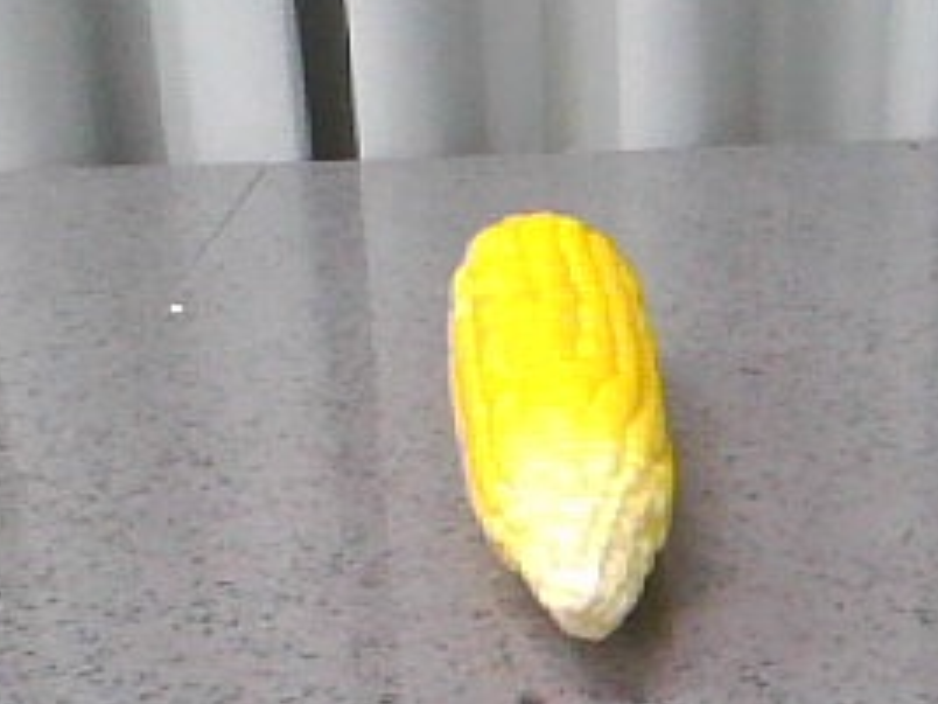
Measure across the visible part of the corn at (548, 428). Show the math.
Actual span: about 4.4 cm
Edge pixels: (460, 441), (668, 411)
Span in pixels = sqrt((668 - 460)^2 + (441 - 411)^2) = 210 px
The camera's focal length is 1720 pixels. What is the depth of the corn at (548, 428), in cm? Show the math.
Depth = focal length * actual span / span in pixels = 1720 * 4.4 / 210 = 36.0 cm
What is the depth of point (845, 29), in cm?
71.2
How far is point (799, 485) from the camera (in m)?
0.41
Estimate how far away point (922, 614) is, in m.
0.34
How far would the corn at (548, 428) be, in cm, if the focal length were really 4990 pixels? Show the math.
Depth = focal length * actual span / span in pixels = 4990 * 4.4 / 210 = 104.6 cm
